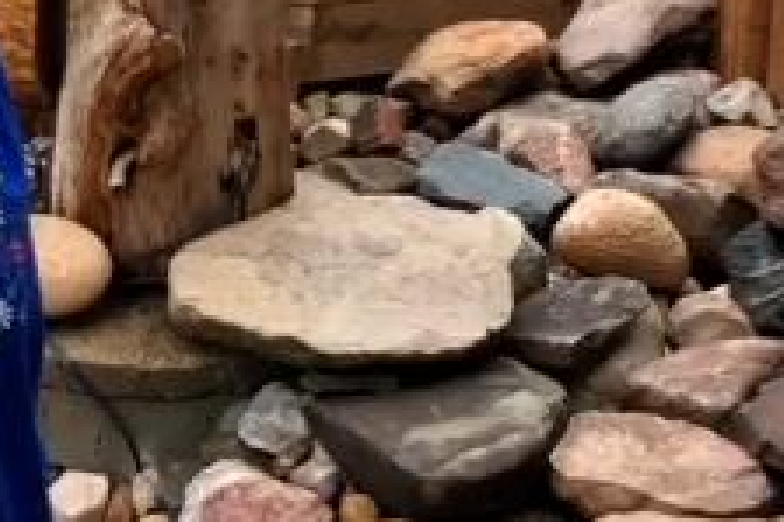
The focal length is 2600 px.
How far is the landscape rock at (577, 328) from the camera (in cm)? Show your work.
Opposite edges: (532, 367), (627, 280)
Physical size ≈ 21.3 cm
Size in the image = √((627 − 532)² + (367 − 280)²) = 129 px
Depth = focal length × physical size / size in the image = 2600 × 21.3 / 129 = 429.3 cm
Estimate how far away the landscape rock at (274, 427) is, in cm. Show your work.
Opposite edges: (277, 382), (278, 472)
Physical size ≈ 14.6 cm
Size in the image = √((278 − 277)² + (472 − 382)²) = 90 px
Depth = focal length × physical size / size in the image = 2600 × 14.6 / 90 = 421.8 cm
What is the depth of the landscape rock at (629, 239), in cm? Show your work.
Opposite edges: (551, 232), (690, 267)
Physical size ≈ 24.9 cm
Size in the image = √((690 − 551)² + (267 − 232)²) = 143 px
Depth = focal length × physical size / size in the image = 2600 × 24.9 / 143 = 452.7 cm
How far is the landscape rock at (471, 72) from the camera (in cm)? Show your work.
Opposite edges: (396, 100), (542, 26)
Physical size ≈ 33.3 cm
Size in the image = √((542 − 396)² + (100 − 26)²) = 164 px
Depth = focal length × physical size / size in the image = 2600 × 33.3 / 164 = 527.9 cm
